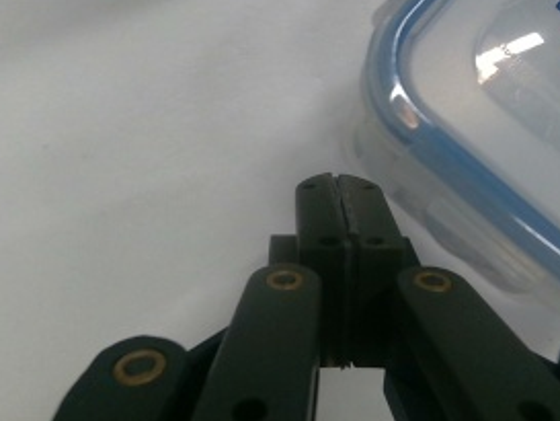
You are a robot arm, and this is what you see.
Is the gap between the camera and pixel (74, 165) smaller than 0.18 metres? yes
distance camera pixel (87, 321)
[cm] The camera is 12.6 centimetres from pixel (87, 321).
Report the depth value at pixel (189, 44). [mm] Around 144 millimetres.
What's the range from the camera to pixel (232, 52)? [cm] That's 14.5 centimetres.
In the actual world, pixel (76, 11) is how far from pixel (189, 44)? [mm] Roughly 35 millimetres in a straight line.
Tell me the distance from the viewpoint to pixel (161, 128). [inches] 5.4 inches, roughly.
